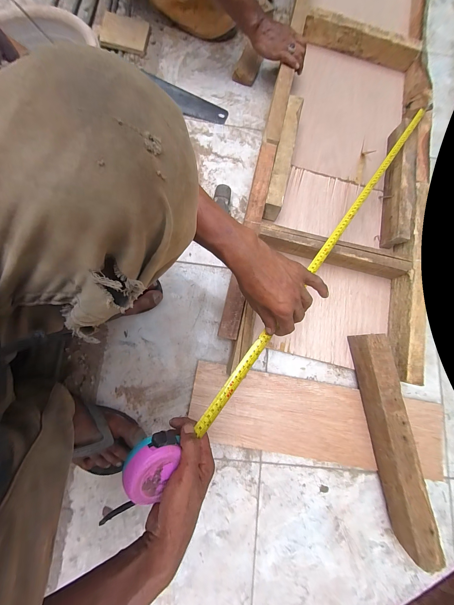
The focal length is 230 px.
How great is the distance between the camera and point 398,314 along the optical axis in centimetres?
49.9

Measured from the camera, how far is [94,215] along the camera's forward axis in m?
0.11

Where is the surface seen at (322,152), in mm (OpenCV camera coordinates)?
(250, -395, 613)

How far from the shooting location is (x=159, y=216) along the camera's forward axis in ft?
0.41

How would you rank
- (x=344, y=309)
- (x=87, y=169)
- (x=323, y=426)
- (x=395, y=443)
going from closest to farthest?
(x=87, y=169) → (x=395, y=443) → (x=323, y=426) → (x=344, y=309)

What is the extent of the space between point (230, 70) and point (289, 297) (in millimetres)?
770

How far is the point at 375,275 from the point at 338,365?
0.753 feet

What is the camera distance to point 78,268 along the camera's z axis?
5.17 inches

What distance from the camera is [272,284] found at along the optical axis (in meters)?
0.31

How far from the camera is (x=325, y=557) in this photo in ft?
1.42

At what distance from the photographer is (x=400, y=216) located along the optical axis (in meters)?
0.52

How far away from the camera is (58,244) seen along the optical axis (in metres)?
0.12

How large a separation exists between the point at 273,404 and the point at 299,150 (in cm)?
61.9

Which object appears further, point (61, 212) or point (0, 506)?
point (0, 506)

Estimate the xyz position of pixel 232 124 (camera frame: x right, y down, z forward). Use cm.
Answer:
(1.4, -48.7, 64.0)

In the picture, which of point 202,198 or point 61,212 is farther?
point 202,198

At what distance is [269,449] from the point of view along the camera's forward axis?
46.1cm

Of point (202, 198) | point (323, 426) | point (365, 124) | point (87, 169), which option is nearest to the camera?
point (87, 169)

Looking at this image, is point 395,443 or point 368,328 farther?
point 368,328

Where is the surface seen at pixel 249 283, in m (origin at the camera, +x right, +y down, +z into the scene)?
(0.029, -0.025, 0.307)

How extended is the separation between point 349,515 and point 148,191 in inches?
24.97

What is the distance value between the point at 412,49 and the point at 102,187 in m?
1.03

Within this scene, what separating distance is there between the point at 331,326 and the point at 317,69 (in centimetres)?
74.9
